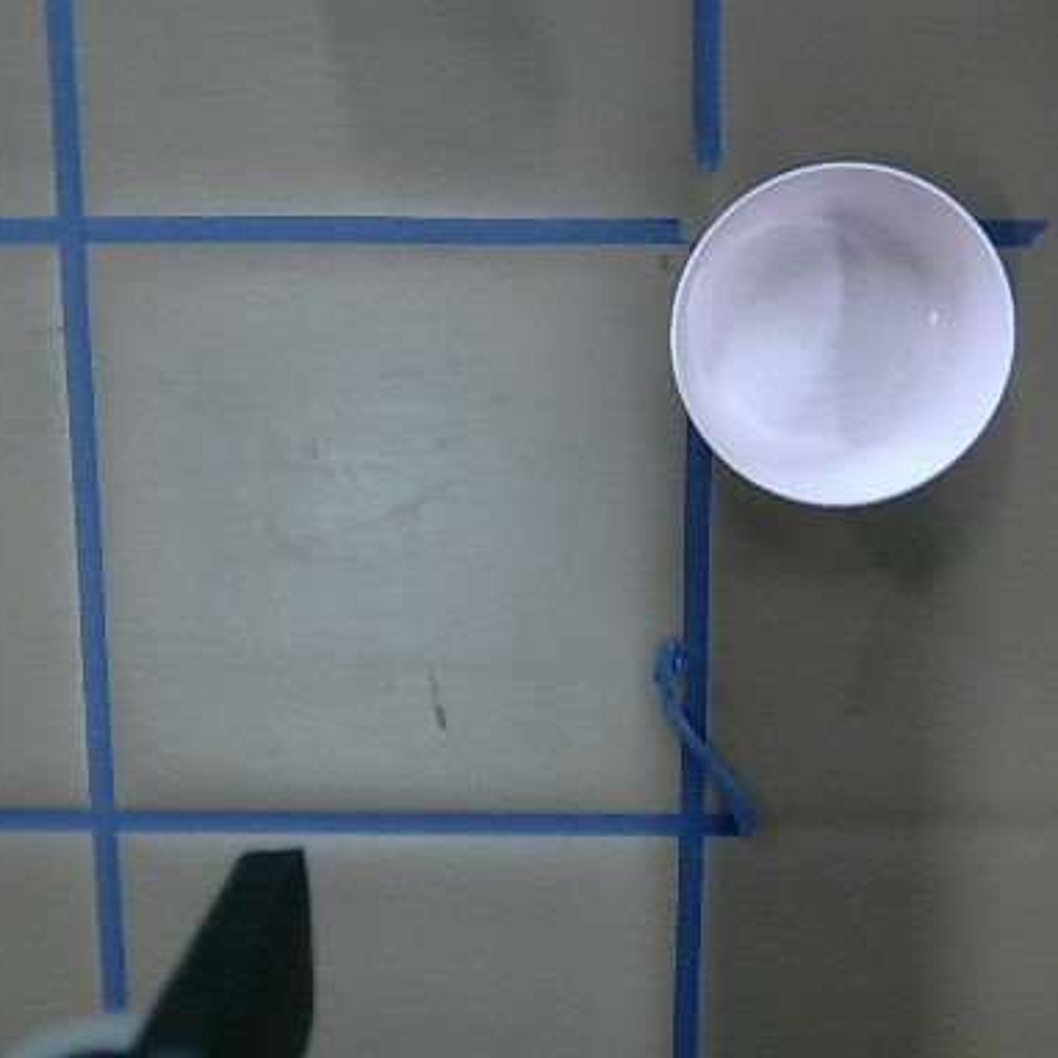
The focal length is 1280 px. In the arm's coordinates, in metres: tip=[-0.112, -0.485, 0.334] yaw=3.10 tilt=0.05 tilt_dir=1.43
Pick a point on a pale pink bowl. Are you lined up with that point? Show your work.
Pale pink bowl: pixel (843, 333)
Where the gripper would land: (645, 408)
Error right in the picture ≈ 0.075 m
Error up in the picture ≈ 0.029 m
Picture right, in the arm's axes = (cos(yaw), sin(yaw)) = (cos(3.10), sin(3.10)) = (-0.999, 0.042)
Picture up, in the arm's axes = (-sin(yaw), cos(yaw)) = (-0.042, -0.999)
Move = error right × picture right + error up × picture up = 0.075 × (-0.999, 0.042) + 0.029 × (-0.042, -0.999) = (-0.076, -0.026) m
Target = tip + move = (-0.112, -0.485) + (-0.076, -0.026) = (-0.188, -0.511) m
Distance to move = √((-0.076)² + (-0.026)²) = 0.080 m
Lined up (within 0.02 m)? 0.080 ≥ 0.02, so no
